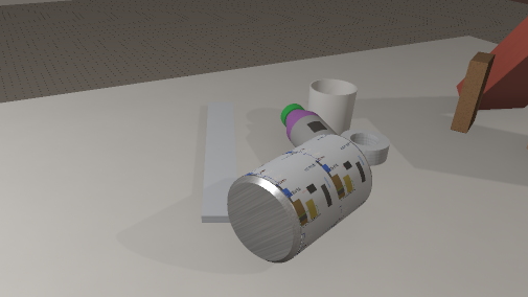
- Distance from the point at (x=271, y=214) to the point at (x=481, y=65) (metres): 0.36
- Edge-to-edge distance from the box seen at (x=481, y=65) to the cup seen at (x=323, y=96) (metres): 0.12
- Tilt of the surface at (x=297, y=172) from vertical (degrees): 75
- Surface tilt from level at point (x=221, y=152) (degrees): 0
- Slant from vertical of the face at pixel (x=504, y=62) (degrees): 0
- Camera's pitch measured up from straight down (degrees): 63
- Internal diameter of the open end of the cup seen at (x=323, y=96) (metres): 0.05
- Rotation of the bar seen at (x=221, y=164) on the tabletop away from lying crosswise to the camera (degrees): 86
